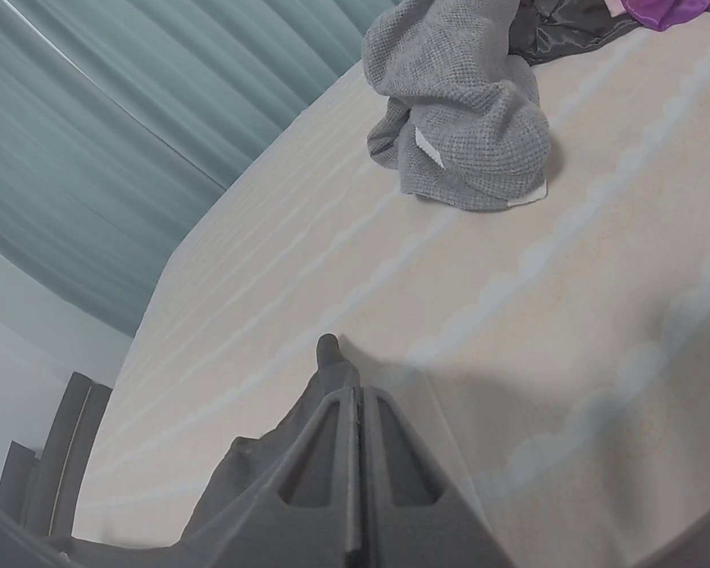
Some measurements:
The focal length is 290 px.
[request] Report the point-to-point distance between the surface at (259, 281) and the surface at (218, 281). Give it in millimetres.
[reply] 172
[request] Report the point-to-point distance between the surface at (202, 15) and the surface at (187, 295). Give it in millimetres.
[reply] 1204
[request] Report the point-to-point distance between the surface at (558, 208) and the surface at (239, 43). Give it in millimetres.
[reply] 1423
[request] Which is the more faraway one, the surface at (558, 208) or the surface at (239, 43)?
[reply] surface at (239, 43)
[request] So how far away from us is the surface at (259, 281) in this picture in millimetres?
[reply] 372
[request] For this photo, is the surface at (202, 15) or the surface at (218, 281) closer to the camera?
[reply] surface at (218, 281)
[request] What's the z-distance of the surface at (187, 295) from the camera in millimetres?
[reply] 610
